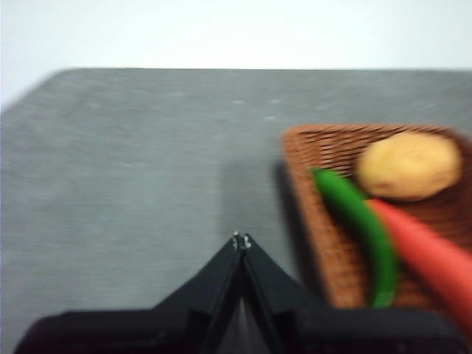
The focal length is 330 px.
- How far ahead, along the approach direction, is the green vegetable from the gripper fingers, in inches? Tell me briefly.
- About 5.1 inches, forward only.
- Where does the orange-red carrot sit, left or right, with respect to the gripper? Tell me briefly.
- My answer: right.
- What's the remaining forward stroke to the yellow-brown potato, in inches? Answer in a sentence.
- I'd say 6.9 inches.
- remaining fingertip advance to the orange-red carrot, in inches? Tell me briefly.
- 4.1 inches from the fingertips.
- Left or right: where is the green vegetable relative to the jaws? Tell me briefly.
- Right, judging by the image.
